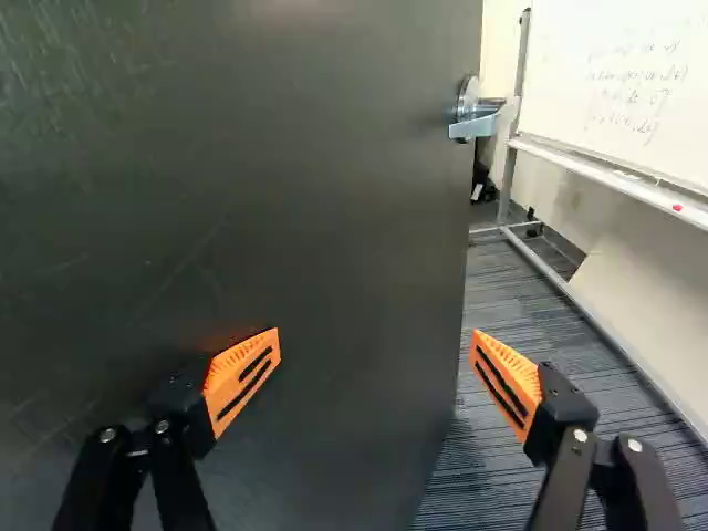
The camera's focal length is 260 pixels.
**Question:** What's the distance to the point at (651, 372) from the camera position?
**Answer:** Around 92.6 centimeters

**Question:** What's the camera's distance to the point at (639, 73)?
**Answer:** Around 76.2 centimeters

**Question:** Judging from the image, how far is the point at (509, 472) from the point at (651, 372)?
**Answer:** Around 64.7 centimeters

**Question:** In terms of depth, which comes first from the camera: the point at (658, 309) or the point at (238, 355)?
**Answer:** The point at (238, 355)

**Question:** What distance separates the point at (606, 206) from the camera?
**Answer:** Around 129.0 centimeters

**Question:** i need the depth for the point at (509, 472)
**Answer:** Around 83.9 centimeters

